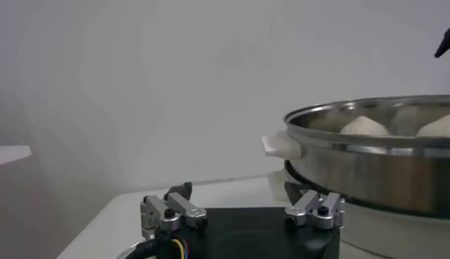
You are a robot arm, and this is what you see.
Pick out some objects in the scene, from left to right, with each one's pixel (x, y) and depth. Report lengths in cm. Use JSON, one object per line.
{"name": "white steamed bun", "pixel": [362, 124], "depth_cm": 37.4}
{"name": "metal steamer pot", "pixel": [401, 172], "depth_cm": 19.8}

